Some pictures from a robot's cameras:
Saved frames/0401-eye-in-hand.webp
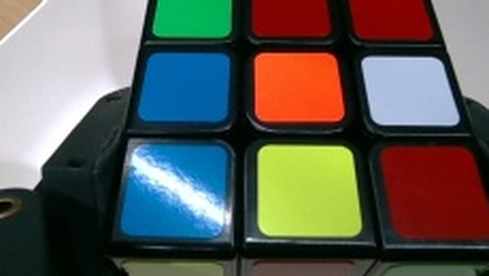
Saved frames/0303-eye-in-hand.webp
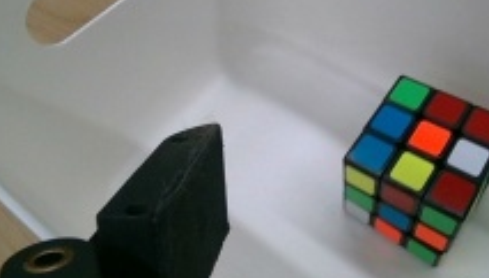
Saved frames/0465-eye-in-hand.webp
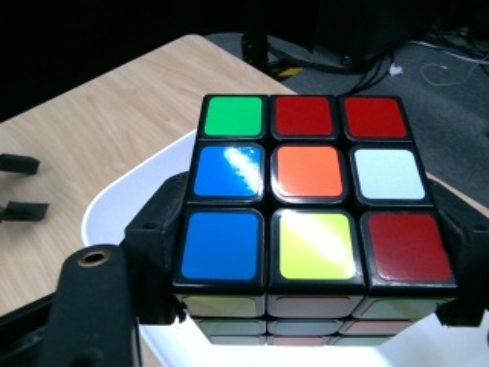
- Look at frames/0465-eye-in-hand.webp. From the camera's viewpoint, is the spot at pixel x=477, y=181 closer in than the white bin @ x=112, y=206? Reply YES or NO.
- NO
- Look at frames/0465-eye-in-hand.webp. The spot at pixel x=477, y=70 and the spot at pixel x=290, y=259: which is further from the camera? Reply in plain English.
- The spot at pixel x=477, y=70, by depth.
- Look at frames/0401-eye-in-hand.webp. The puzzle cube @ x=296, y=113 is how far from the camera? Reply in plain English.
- Its depth is about 8.4 centimeters.
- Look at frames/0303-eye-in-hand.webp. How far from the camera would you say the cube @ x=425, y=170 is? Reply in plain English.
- About 20.0 centimeters.
